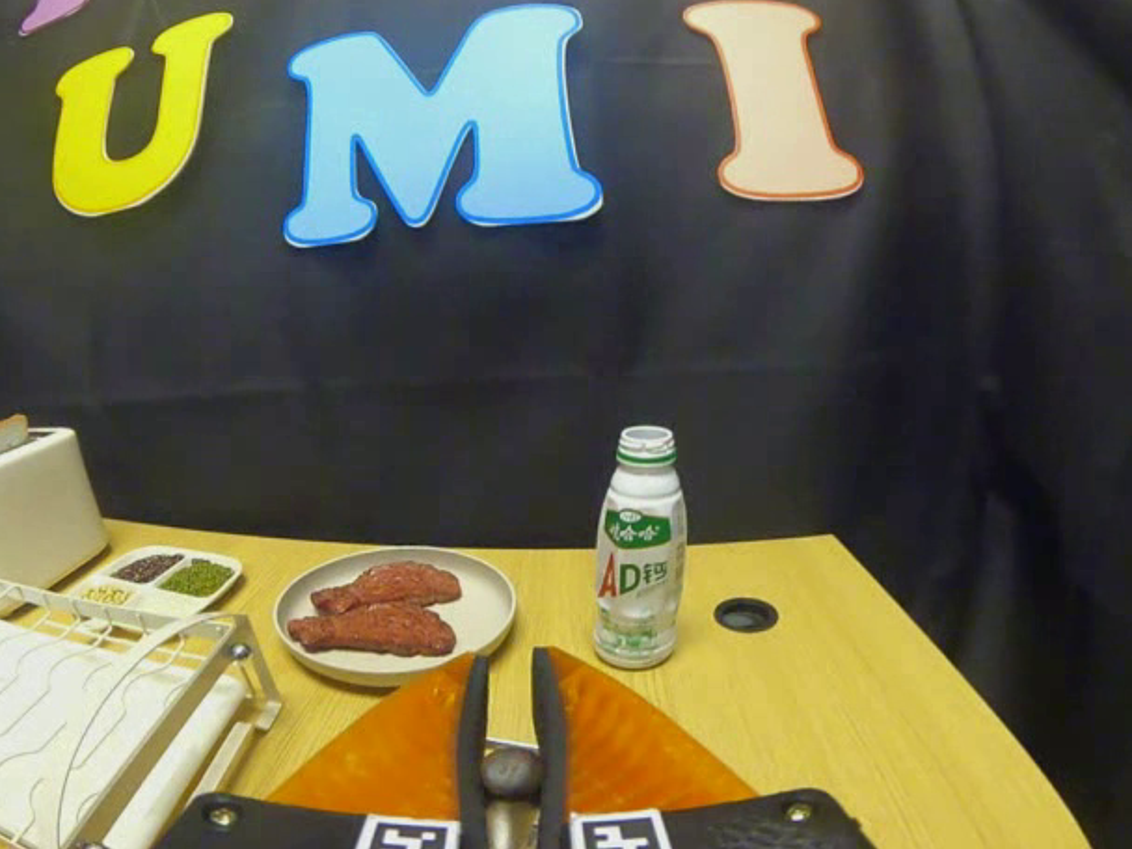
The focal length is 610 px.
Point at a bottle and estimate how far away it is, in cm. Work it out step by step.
Position in the image: (641, 550)
Endpoints: (596, 545), (685, 548)
Size in pixels = sqrt((685 - 596)^2 + (548 - 545)^2) = 89 px
Real size: about 5.8 cm
Distance = focal length * real size / size in pixels = 610 * 5.8 / 89 = 39.8 cm
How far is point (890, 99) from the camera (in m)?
0.506
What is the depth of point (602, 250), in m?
0.581
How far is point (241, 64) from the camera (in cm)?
56.5
